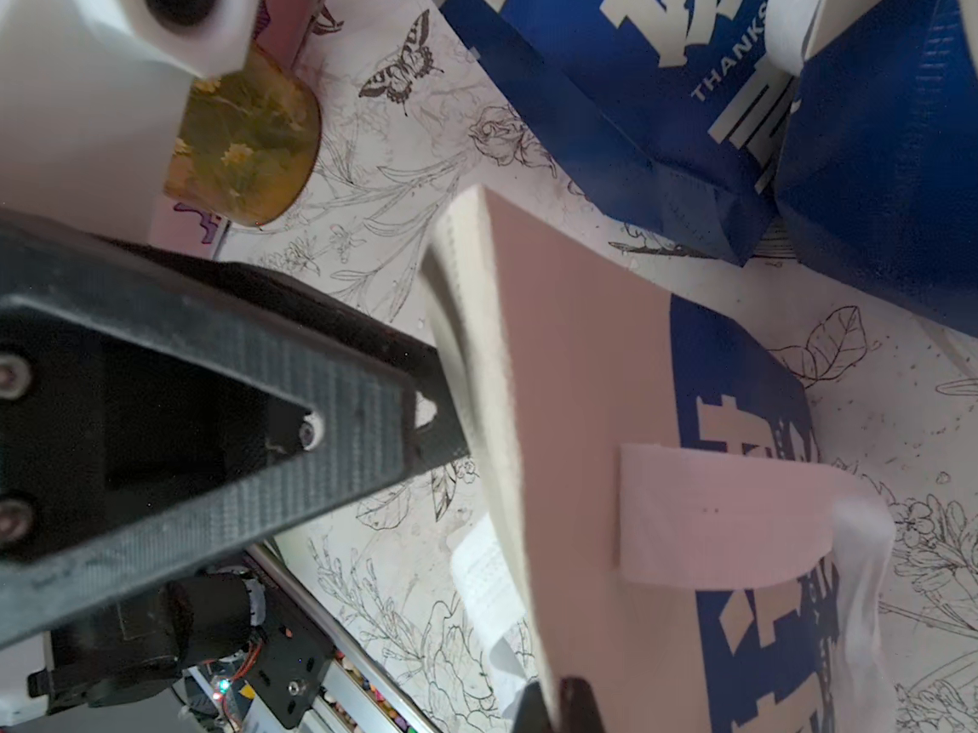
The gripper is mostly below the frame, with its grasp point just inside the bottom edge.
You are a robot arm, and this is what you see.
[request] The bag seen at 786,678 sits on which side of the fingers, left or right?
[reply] right
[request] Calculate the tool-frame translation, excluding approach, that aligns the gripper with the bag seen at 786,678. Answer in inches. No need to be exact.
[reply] 2in right, 2in down
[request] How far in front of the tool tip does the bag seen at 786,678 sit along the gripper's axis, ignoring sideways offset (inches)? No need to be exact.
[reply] approx. 2in
